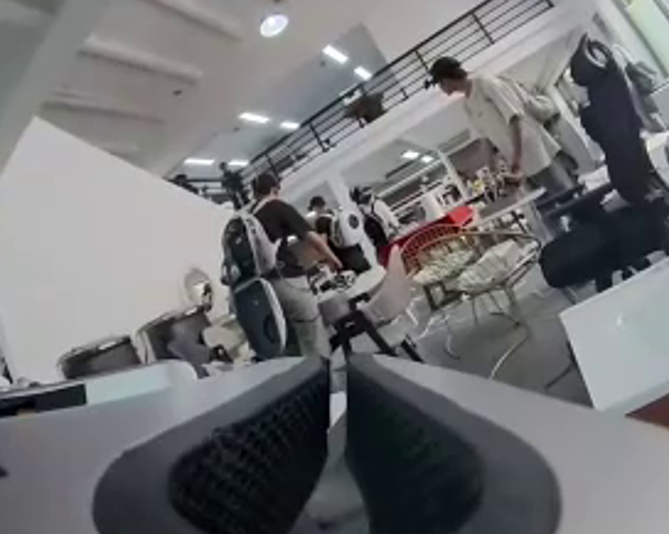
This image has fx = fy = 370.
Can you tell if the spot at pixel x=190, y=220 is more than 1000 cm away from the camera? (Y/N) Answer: N
